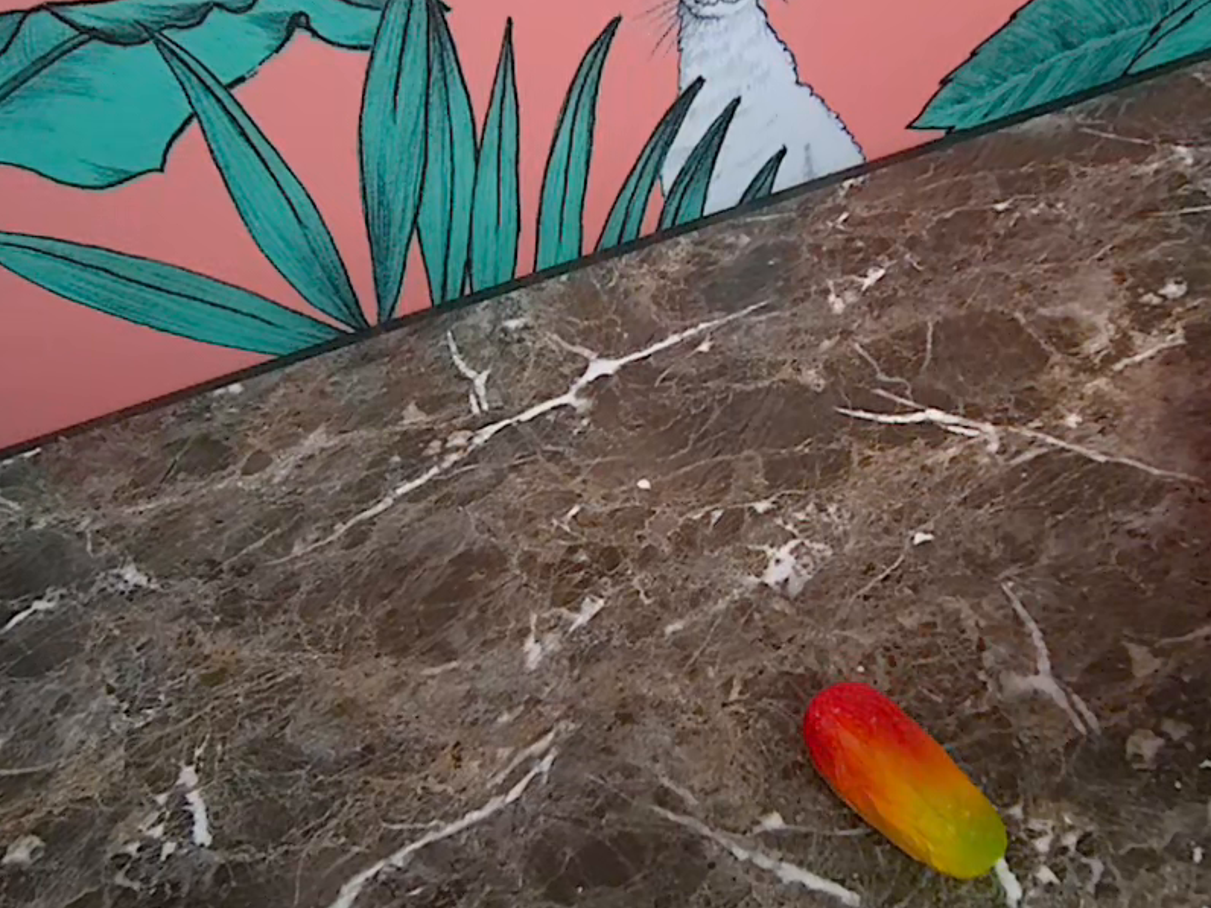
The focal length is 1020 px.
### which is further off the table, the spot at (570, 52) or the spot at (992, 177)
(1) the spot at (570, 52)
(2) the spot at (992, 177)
(1)

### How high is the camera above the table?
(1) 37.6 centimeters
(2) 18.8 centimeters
(1)

